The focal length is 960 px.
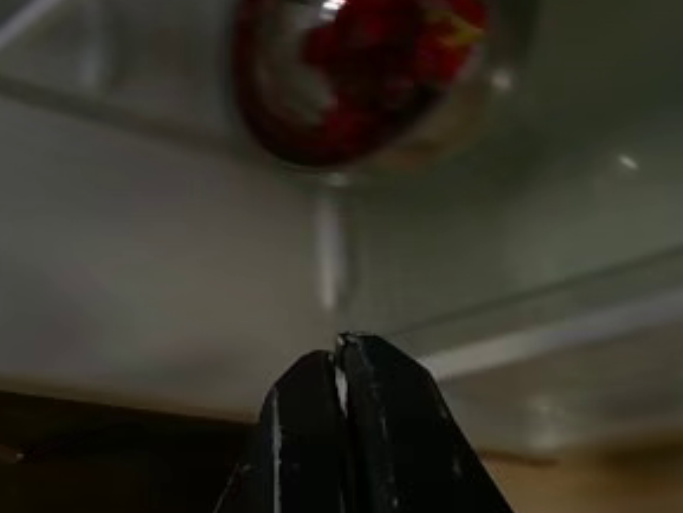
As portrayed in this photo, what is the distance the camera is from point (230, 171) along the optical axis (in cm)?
50.5

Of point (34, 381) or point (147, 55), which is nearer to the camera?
point (34, 381)

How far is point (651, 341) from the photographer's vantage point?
1.479 feet

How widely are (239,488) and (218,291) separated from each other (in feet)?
1.315

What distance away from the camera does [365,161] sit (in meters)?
0.476

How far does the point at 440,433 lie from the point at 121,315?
365mm

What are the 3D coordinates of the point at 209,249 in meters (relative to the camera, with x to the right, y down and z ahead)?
(-0.067, -0.004, 0.482)

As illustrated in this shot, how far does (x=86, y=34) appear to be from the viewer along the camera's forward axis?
453 mm

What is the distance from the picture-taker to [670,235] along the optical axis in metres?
0.425

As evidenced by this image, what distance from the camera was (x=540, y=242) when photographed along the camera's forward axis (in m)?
0.466

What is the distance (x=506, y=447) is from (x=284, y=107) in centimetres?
29.7

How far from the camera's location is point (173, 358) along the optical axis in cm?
45.1

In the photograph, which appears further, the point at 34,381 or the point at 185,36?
the point at 185,36

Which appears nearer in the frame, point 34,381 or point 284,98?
point 34,381

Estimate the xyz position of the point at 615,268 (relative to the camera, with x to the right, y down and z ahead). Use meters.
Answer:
(0.121, 0.005, 0.439)

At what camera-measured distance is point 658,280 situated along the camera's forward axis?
0.426 meters

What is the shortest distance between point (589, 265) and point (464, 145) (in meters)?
0.079

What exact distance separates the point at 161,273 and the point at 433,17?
0.606 ft

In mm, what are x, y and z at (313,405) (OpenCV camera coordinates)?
(-3, 14, 91)

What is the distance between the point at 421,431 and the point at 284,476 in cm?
1.4

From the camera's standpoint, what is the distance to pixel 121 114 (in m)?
0.459
